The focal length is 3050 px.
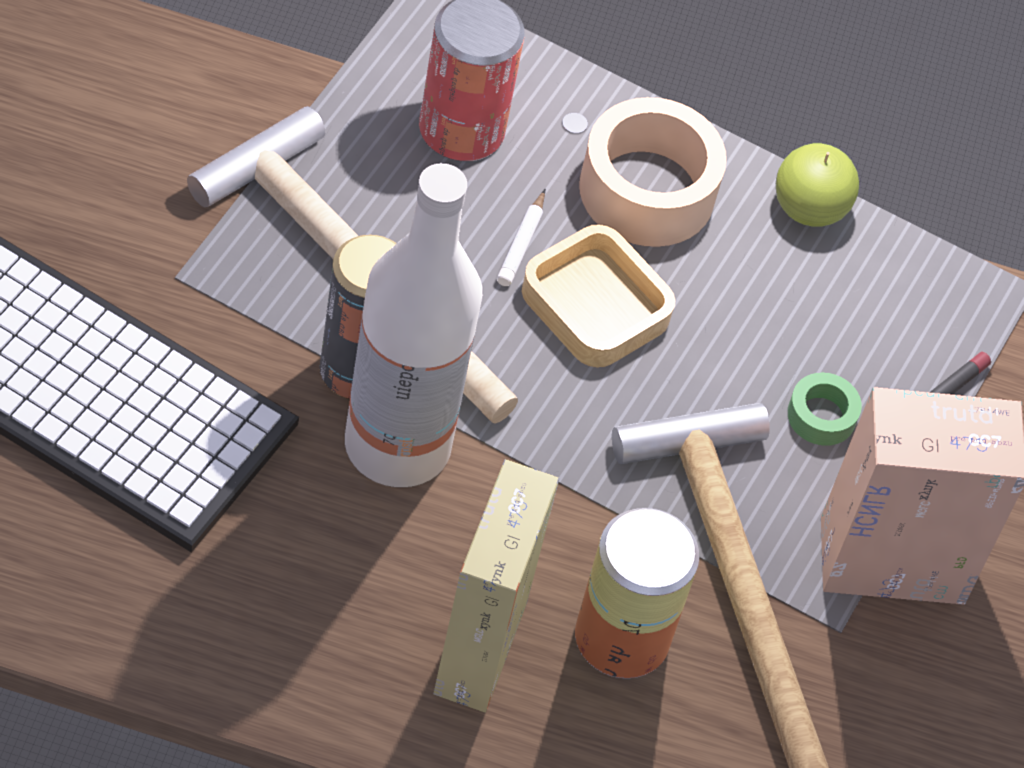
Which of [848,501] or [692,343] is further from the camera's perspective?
[692,343]

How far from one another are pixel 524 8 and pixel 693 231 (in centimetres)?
127.6

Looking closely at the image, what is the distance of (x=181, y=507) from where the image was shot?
6.838 feet

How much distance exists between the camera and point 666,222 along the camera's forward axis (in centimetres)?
225.5

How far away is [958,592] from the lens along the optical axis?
2.123 meters

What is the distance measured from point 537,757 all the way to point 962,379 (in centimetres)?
44.9

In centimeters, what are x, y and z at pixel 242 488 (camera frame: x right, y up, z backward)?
(-18.7, -7.2, -211.1)

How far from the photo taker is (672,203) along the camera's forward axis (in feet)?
7.357

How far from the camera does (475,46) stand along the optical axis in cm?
220.5

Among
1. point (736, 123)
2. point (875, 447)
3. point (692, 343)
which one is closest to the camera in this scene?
point (875, 447)

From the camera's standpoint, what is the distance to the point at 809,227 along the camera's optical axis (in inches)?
90.83

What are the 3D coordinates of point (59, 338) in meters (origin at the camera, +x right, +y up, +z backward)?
(-0.319, 0.032, -2.149)

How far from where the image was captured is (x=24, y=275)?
217.5cm

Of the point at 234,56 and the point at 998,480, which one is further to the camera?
the point at 234,56

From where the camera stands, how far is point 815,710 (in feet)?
6.816

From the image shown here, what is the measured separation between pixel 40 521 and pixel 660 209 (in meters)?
0.510

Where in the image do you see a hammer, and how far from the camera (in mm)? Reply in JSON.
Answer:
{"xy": [733, 553], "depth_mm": 2108}

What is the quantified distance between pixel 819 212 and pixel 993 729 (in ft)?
1.380
